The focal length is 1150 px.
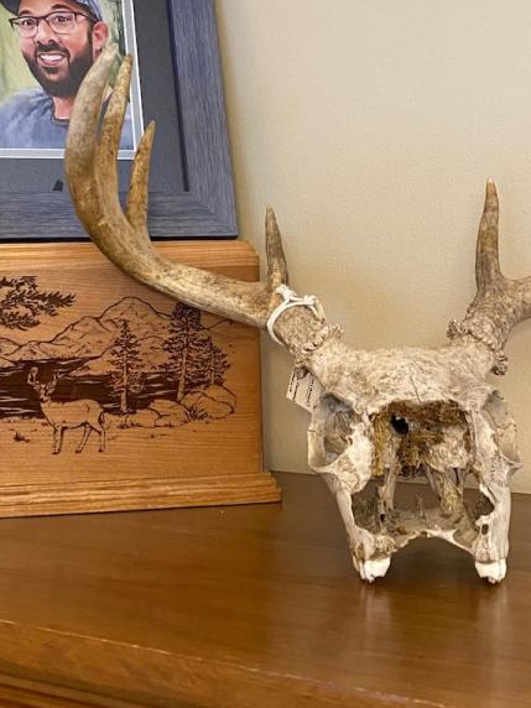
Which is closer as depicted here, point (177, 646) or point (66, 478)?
point (177, 646)

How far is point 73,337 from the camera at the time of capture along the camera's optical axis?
3.40 feet

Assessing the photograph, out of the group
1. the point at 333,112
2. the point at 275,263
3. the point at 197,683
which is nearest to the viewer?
the point at 197,683

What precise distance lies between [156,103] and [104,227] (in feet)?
0.87

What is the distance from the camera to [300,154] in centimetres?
123

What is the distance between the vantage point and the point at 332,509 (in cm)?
107

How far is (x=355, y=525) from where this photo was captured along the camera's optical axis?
827 mm

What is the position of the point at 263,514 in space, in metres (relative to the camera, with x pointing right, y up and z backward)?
(0.00, -0.14, -1.06)

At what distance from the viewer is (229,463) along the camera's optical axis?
1098mm

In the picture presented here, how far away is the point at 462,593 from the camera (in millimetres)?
813

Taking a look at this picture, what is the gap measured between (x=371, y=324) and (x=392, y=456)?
377 mm

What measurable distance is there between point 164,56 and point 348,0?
0.21m

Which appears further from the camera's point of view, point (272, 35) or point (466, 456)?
point (272, 35)

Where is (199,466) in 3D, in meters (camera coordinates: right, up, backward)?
(-0.06, -0.10, -1.09)

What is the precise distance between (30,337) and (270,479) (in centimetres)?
26

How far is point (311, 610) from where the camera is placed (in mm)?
776

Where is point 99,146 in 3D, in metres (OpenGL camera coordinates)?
(-0.14, 0.17, -0.94)

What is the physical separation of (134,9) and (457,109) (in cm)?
36

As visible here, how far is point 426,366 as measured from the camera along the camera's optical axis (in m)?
0.82

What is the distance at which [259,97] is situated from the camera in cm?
125

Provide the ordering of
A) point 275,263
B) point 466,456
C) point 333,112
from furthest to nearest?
point 333,112 → point 275,263 → point 466,456

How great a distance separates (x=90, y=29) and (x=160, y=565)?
1.89 ft

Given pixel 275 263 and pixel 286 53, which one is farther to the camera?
pixel 286 53
